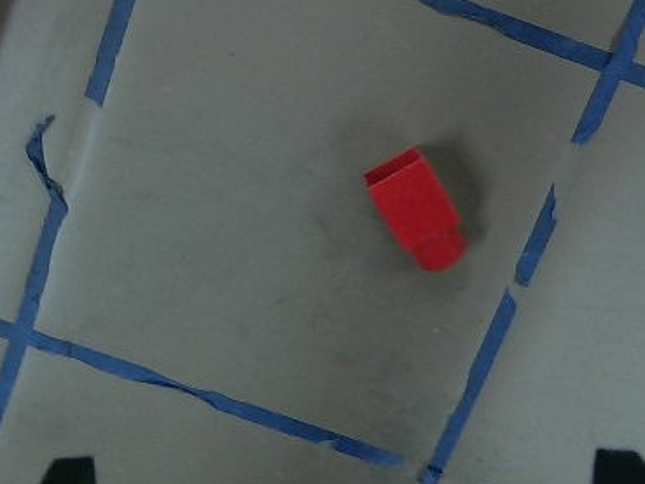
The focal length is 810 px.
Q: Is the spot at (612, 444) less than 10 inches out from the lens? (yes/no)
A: no
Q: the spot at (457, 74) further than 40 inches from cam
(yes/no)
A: no
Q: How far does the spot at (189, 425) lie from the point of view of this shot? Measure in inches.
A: approximately 17.9 inches
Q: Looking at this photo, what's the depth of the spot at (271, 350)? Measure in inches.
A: approximately 17.4 inches
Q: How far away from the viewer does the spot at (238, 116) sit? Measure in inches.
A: approximately 15.9 inches
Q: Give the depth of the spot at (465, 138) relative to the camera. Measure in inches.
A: approximately 16.1 inches
